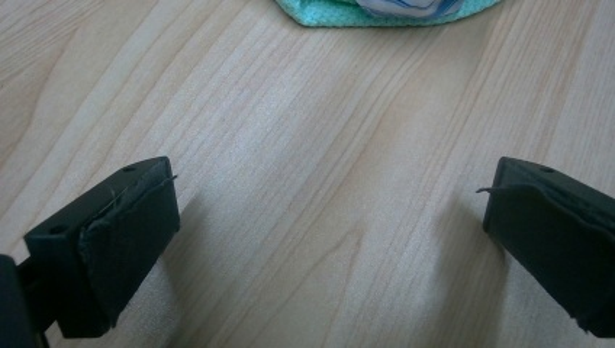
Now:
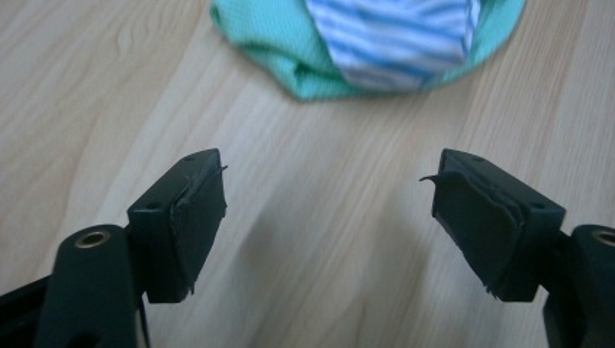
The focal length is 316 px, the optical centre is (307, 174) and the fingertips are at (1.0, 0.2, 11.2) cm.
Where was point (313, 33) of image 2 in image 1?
out of view
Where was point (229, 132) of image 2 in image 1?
[221, 55]
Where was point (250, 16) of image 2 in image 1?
out of view
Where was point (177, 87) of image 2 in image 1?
[168, 5]
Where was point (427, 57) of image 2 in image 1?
out of view
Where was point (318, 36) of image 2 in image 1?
out of view
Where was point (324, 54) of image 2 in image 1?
out of view
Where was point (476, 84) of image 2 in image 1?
[494, 24]
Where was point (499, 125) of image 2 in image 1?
[515, 68]
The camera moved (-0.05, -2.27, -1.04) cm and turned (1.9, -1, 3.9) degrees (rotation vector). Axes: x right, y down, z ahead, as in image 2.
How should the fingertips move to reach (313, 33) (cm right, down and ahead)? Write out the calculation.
Same point in image 1: out of view, so can't triangulate
Depth by eye ≈ 13.1 cm
Right of the camera = (x − centre x) × depth ÷ focal length = (313 − 307) × 13.1 ÷ 316 = 0.2 cm
Down from the camera = (y − centre y) × depth ÷ focal length = (33 − 174) × 13.1 ÷ 316 = -5.8 cm
From the fingertips = (right, down, depth) − fingertips = (0.2, -5.8, 13.1) − (1.0, 0.2, 11.2) = (-0.8, -6.0, 1.9) cm
If I closed now, would that point be between the fingertips? no
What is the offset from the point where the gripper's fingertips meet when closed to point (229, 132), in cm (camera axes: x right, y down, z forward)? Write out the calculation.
Same point in image 1: (221, 55)
Lens distortion: small
Without the rotation = (221, 55) rotated by (-1.9, 1, -3.9) degrees = (220, 73)
Parallax in y = 73 − 132 = -59 px
Pixels from centre = 73 − 174 = -101 px
Depth = (focal length × move down − pixels from centre × move ahead) ÷ parallax = (316 × (-2.27) − (-101) × (-1.04)) ÷ (-59) = (-717.32 − 105.04) ÷ (-59) = -822.36 ÷ (-59) = 13.9 cm
Right of the camera = (x − centre x) × depth ÷ focal length = (229 − 307) × 13.9 ÷ 316 = -3.4 cm
Down from the camera = (y − centre y) × depth ÷ focal length = (132 − 174) × 13.9 ÷ 316 = -1.8 cm
From the fingertips = (right, down, depth) − fingertips = (-3.4, -1.8, 13.9) − (1.0, 0.2, 11.2) = (-4.4, -2.0, 2.7) cm
If I closed now, would that point be between the fingertips? no
